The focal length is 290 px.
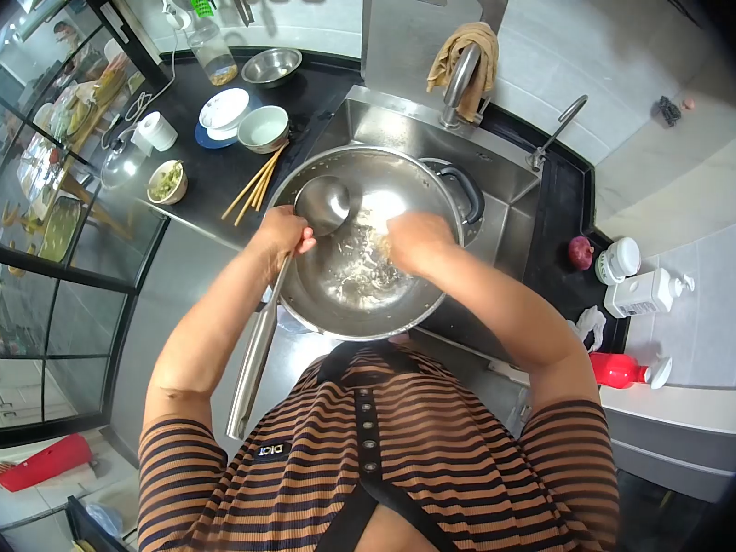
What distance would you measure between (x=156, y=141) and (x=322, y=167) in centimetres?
58.1

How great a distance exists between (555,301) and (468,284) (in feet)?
1.383

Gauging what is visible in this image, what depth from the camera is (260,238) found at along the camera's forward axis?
295 millimetres

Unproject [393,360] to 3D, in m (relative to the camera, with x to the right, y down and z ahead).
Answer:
(0.036, 0.113, 0.370)

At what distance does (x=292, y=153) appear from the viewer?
1.949 ft

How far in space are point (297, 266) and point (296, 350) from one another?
0.869 meters

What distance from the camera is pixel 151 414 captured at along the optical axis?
19.1cm

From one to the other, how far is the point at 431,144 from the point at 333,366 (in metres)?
0.686

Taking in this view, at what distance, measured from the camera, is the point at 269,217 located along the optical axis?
32.2 centimetres

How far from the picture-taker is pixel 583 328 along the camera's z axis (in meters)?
0.508

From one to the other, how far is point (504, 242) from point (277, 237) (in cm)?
64.5

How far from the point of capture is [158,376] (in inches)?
8.54

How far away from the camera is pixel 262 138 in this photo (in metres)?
0.580

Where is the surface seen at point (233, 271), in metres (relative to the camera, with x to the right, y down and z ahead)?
(-0.139, -0.005, 0.271)

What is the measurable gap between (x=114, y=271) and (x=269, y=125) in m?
1.537

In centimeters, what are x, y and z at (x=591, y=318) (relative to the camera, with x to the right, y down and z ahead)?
(53.6, 9.9, 51.5)

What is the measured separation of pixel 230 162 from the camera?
23.03 inches

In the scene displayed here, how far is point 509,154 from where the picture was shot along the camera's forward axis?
23.48 inches
